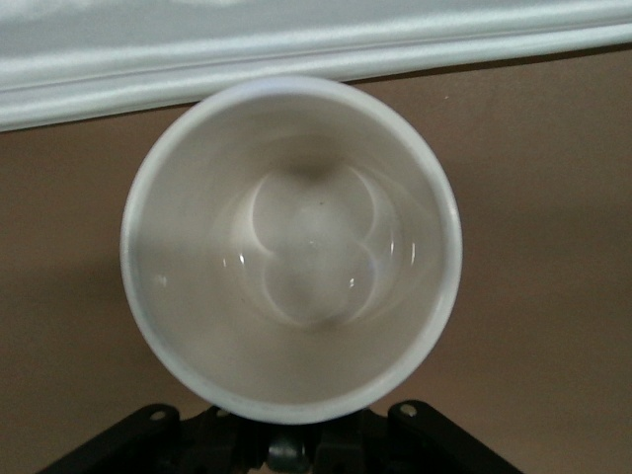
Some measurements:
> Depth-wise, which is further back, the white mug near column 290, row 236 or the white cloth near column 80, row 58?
My answer is the white cloth.
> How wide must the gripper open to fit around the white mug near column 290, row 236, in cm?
About 9.6 centimetres.
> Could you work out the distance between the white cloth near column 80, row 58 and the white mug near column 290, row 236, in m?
It comes to 0.168 metres.
